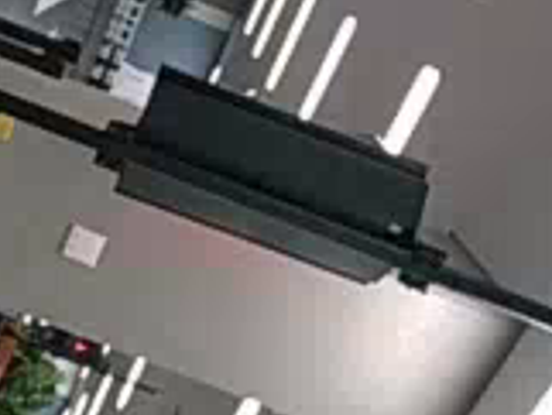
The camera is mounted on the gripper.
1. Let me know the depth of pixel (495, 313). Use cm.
267.4 centimetres.
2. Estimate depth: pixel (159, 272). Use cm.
247.0 centimetres.
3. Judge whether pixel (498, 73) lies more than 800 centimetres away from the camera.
No.
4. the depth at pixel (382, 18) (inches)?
218.0 inches.
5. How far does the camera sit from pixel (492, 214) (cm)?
318.4 centimetres.
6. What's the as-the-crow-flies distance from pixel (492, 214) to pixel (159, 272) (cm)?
144.2 centimetres.
